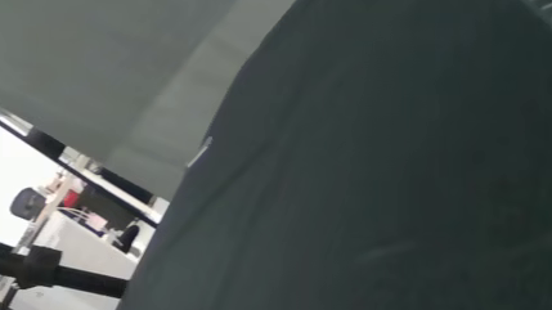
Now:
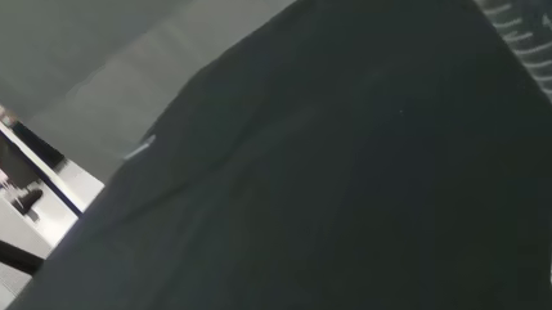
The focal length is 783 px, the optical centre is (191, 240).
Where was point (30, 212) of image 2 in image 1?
[131, 249]
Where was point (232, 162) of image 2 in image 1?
[282, 136]
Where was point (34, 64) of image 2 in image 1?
[100, 104]
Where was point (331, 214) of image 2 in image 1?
[378, 154]
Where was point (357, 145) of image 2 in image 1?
[395, 81]
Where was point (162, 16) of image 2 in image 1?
[209, 25]
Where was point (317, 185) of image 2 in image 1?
[362, 132]
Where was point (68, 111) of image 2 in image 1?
[142, 141]
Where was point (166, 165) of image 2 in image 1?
[225, 159]
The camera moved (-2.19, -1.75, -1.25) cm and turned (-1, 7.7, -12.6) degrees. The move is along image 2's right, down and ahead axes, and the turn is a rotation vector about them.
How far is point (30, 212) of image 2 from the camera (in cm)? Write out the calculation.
Same point in image 1: (131, 249)
Lens distortion: small
With the camera's turn undone = (131, 249) rotated by (1, -7.7, 12.6) degrees = (25, 210)
Disparity in x = 25 - 30 = -5 px, too small to triangulate
Estimated depth ≈ 357.0 cm
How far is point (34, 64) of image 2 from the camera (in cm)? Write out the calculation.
Same point in image 1: (100, 104)
Lens distortion: small
With the camera's turn undone = (100, 104) rotated by (1, -7.7, 12.6) degrees = (26, 58)
Disparity in x = 26 - 34 = -8 px, too small to triangulate
Estimated depth ≈ 223.1 cm
